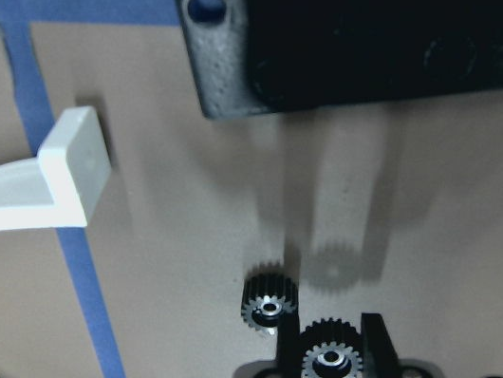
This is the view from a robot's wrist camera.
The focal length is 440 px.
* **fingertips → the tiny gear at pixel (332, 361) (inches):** 0.4
